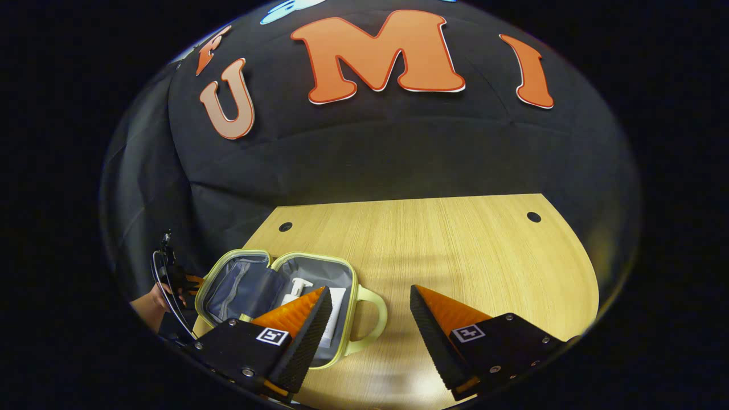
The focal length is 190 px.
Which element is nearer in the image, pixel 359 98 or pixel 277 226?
pixel 359 98

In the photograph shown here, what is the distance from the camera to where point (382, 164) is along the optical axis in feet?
1.351

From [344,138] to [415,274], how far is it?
0.346m

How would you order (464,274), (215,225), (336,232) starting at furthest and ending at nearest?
(215,225)
(336,232)
(464,274)

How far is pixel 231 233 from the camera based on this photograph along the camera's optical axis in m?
0.610

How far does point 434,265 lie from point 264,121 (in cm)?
49.6

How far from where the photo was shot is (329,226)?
1.510ft

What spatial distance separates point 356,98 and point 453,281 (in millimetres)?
434

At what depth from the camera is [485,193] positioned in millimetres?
438

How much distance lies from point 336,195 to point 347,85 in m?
0.328

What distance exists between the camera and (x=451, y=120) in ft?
0.999

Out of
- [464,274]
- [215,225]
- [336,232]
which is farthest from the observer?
[215,225]

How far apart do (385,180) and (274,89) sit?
0.354 metres

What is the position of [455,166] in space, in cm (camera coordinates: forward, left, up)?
(38.5, -21.3, 11.6)

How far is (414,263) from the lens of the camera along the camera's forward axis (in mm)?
330

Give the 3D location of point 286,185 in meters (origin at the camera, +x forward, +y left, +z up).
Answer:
(0.488, 0.231, 0.078)

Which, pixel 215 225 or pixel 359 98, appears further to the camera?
pixel 215 225

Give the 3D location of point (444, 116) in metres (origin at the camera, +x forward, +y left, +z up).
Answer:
(0.302, -0.160, 0.216)

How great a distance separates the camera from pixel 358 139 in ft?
1.211

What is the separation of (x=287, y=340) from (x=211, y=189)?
616 mm

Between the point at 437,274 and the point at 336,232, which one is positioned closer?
the point at 437,274

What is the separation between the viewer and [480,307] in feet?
0.720

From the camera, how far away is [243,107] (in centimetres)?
27.9
